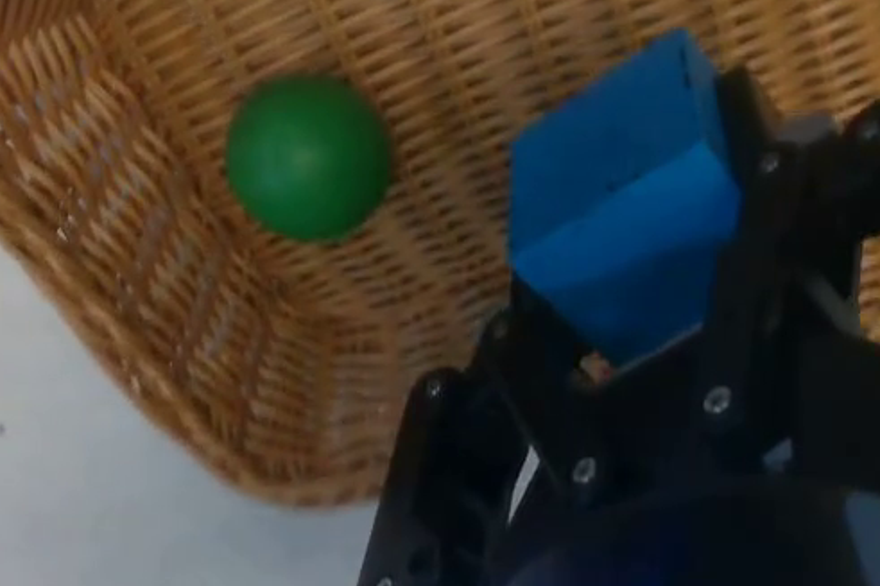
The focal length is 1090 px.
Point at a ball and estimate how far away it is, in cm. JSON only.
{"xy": [310, 155], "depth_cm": 27.7}
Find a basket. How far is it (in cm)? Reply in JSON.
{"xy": [138, 330], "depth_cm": 30.4}
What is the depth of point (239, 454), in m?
0.329
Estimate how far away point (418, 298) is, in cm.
35.0
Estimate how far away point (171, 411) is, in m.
0.315
